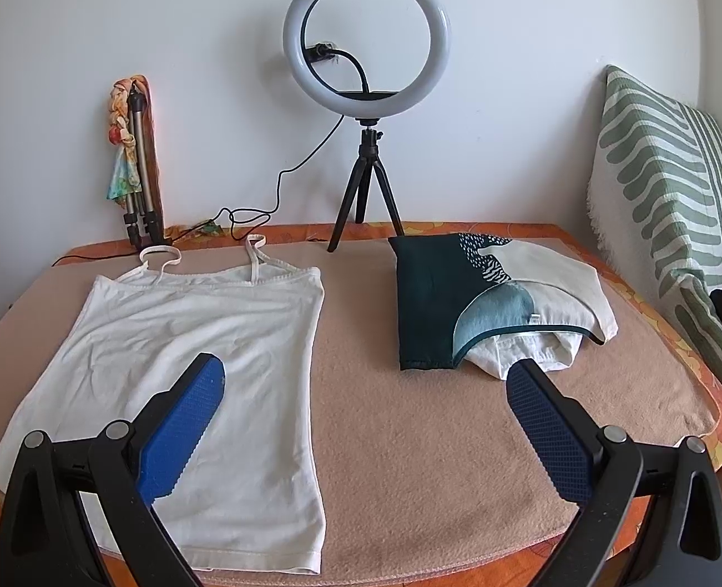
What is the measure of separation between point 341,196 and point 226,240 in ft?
0.77

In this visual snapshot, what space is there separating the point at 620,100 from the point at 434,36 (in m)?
0.49

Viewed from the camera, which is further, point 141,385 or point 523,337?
point 523,337

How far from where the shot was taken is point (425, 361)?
1.096ft

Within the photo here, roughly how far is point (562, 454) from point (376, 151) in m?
0.52

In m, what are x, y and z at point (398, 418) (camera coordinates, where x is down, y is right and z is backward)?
(0.116, 0.034, -0.301)

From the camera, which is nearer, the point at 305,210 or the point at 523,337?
the point at 523,337

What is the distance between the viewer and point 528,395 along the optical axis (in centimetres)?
9.2

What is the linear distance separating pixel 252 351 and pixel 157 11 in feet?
2.05

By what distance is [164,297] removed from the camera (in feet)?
1.45

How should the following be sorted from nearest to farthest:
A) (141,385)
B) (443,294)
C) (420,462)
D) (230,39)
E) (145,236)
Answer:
(420,462), (141,385), (443,294), (230,39), (145,236)

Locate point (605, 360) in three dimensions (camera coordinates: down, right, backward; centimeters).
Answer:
(9.2, 30.5, -34.5)

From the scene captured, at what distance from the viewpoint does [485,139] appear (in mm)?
600

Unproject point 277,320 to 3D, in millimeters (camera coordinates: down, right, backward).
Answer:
(34, -102, -412)

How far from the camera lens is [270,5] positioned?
1.372ft

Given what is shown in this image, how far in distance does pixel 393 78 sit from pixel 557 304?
458mm

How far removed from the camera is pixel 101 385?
297mm

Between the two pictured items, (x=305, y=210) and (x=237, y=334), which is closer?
(x=237, y=334)

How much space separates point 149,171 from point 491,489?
0.69 metres

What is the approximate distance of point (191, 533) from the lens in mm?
192

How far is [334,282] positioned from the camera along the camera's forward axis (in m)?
0.49

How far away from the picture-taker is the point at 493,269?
1.381 ft

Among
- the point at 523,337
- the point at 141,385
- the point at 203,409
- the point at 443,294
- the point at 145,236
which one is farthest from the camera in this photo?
the point at 145,236
